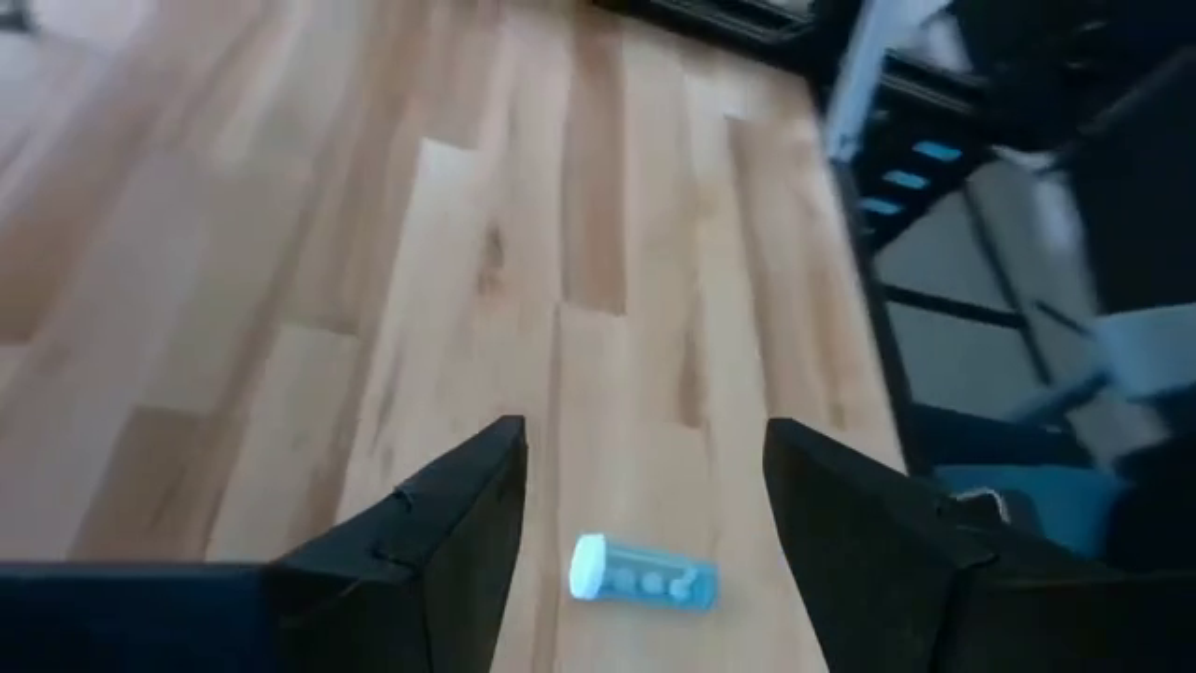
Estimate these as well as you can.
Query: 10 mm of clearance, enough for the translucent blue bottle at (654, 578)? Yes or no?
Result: no
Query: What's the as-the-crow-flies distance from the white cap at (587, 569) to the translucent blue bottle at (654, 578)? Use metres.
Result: 0.03 m
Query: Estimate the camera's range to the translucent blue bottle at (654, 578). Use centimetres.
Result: 27 cm
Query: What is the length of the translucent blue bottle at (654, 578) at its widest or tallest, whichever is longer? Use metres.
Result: 0.07 m
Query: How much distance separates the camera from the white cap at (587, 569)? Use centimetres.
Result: 27 cm
